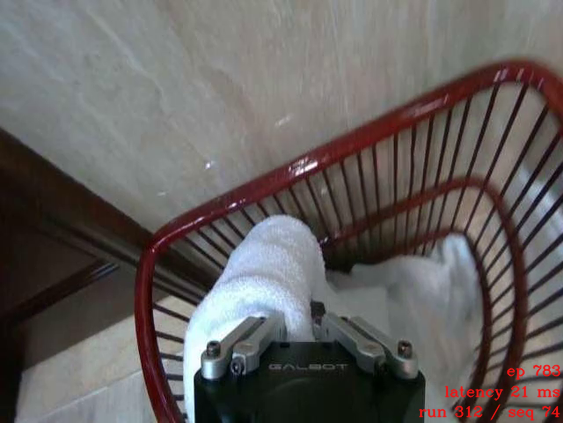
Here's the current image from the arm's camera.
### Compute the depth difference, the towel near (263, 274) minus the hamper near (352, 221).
-19.0 cm

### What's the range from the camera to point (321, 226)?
36.9 cm

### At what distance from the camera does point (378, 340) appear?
13.9 cm

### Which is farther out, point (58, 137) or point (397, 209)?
point (397, 209)

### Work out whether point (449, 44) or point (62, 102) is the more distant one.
point (449, 44)

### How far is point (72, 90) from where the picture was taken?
19.4 cm

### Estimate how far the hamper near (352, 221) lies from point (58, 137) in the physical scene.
31.0 cm

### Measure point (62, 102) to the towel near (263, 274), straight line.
16.7 cm

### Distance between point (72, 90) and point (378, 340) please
22.7 cm

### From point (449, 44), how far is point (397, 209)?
16.5 cm

